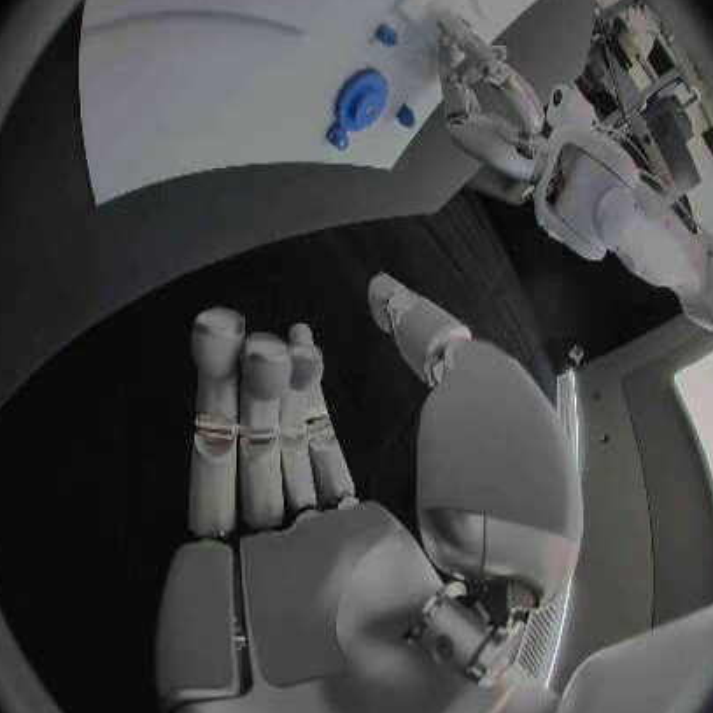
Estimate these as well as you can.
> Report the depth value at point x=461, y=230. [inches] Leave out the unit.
38.8
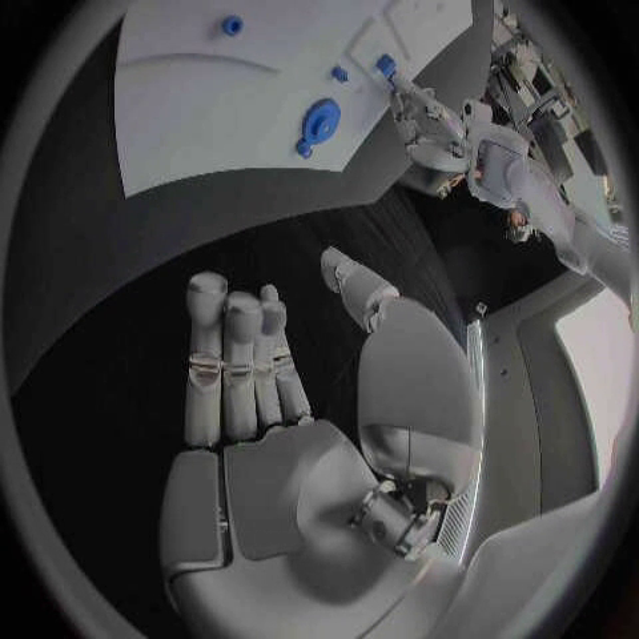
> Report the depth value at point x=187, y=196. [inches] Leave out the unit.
6.3
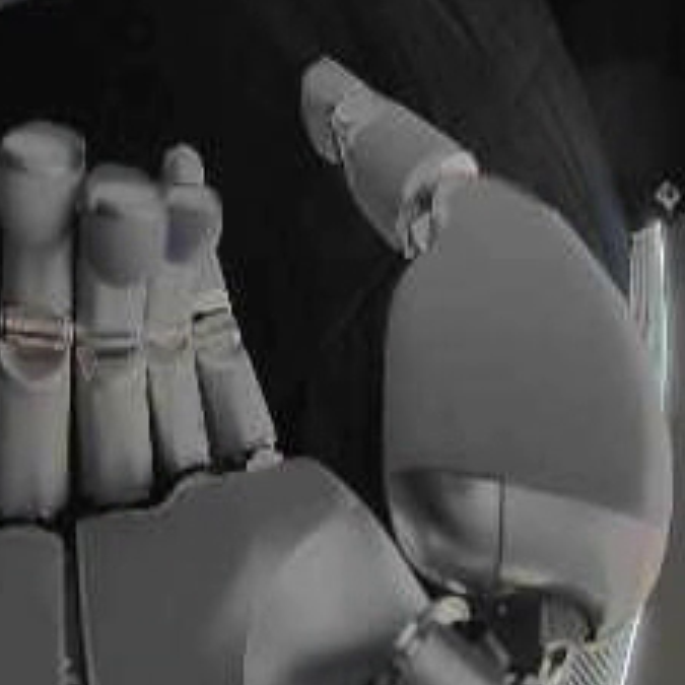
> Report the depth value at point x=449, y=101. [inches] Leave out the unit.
34.1
